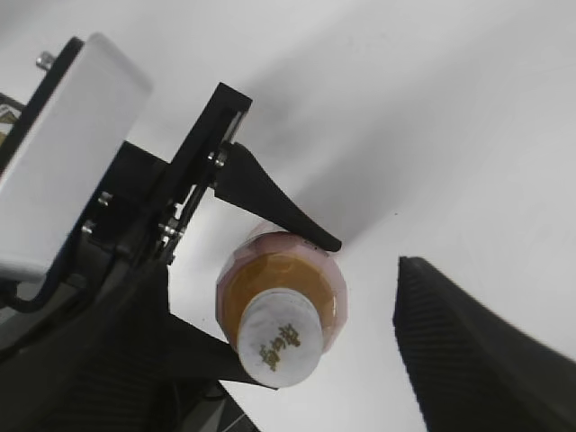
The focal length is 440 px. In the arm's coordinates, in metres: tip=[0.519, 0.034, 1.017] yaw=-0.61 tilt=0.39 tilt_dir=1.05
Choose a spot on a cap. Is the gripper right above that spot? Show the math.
Cap: at (278, 340)
Spot straight below the gripper: (289, 250)
Gap right in the picture ≈ -0.003 m
Gap up in the picture ≈ -0.023 m
Picture right, in the arm's axes = (cos(yaw), sin(yaw)) = (cos(-0.61), sin(-0.61)) = (0.820, -0.573)
Picture up, in the arm's axes = (-sin(yaw), cos(yaw)) = (0.573, 0.820)
Move = gap right * picture right + gap up * picture up = -0.003 * (0.820, -0.573) + (-0.023) * (0.573, 0.820) = (-0.016, -0.017) m
New position = tip + move = (0.519, 0.034) + (-0.016, -0.017) = (0.503, 0.017) m
Distance to move = sqrt((-0.016)^2 + (-0.017)^2) = 0.023 m
Lined up (within 0.02 m)? 0.023 >= 0.02, so no
